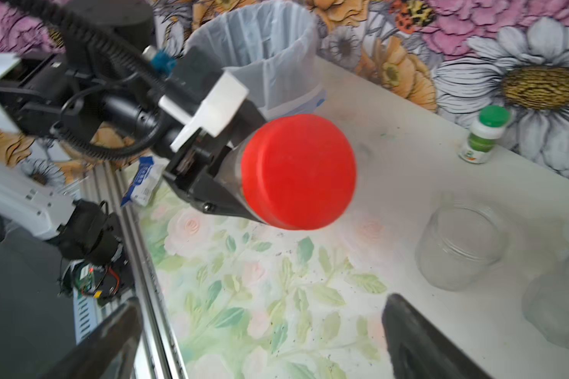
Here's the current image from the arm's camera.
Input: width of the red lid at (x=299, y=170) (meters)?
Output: I'd say 0.067 meters.
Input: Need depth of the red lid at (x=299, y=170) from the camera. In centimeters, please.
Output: About 14.0 centimeters from the camera.
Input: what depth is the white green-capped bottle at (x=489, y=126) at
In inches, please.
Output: Its depth is about 17.7 inches.
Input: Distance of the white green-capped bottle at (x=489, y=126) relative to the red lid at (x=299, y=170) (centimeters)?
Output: Straight line: 48.9 centimeters.
